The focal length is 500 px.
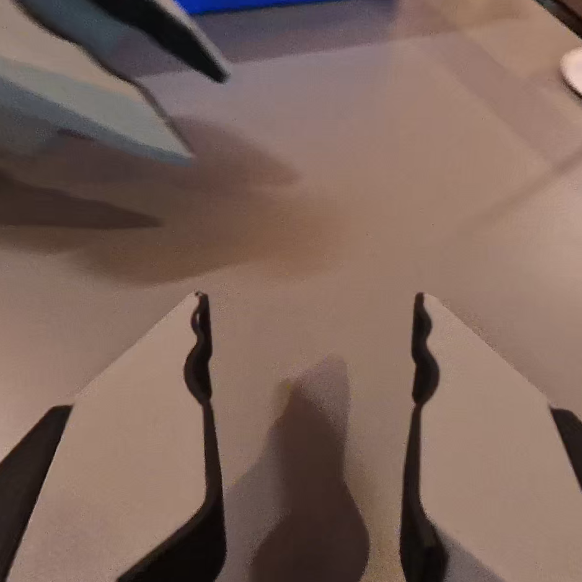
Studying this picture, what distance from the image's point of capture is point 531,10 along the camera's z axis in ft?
1.172

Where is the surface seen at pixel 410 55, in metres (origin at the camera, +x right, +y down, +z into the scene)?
(0.074, -0.137, 0.314)

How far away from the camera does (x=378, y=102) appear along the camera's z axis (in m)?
0.285

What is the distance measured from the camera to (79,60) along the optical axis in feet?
0.543

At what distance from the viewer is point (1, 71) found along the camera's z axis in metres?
0.154

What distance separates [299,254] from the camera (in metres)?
0.220

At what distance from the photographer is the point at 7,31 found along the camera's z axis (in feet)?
0.516

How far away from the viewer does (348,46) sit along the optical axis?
1.029 ft

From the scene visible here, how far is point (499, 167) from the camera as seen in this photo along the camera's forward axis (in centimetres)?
26.2

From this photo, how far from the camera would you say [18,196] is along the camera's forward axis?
0.746 ft
